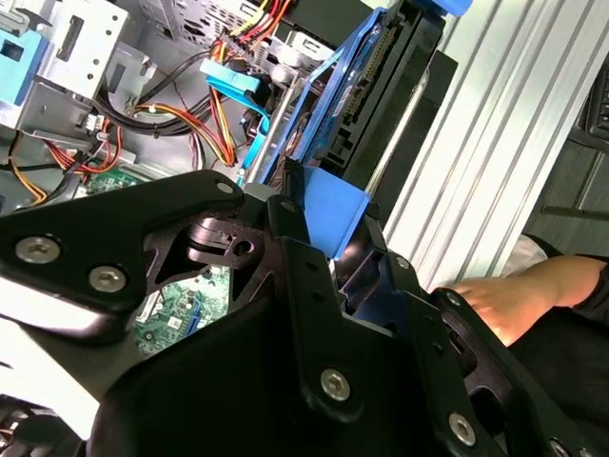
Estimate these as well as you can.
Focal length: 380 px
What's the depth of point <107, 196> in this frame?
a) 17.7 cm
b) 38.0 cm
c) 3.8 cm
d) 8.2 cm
d) 8.2 cm

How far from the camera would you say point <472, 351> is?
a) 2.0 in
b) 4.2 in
b) 4.2 in

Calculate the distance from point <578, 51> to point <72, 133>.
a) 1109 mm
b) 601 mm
b) 601 mm

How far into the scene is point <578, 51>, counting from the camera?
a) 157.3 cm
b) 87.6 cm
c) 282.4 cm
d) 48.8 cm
d) 48.8 cm

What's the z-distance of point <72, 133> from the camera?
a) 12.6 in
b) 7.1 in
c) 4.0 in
a) 12.6 in

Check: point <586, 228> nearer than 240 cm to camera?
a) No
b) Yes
b) Yes

